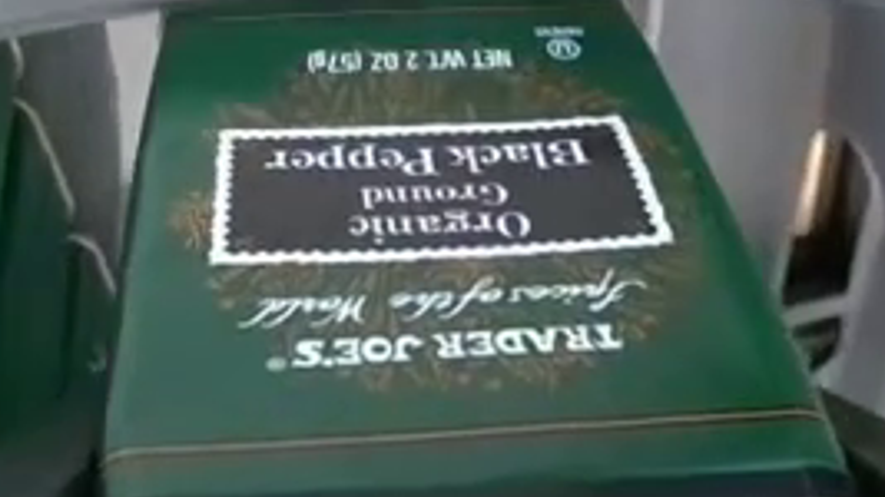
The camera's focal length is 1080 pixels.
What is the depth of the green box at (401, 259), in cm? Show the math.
Actual span ≈ 5.7 cm
Edges: (128, 271), (744, 246)
Apparent span = √((744 - 128)² + (271 - 246)²) = 617 px
Depth = focal length · actual span / apparent span = 1080 · 5.7 / 617 = 10.0 cm
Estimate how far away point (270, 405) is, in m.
0.088
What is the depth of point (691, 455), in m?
0.083
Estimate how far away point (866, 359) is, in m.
0.169
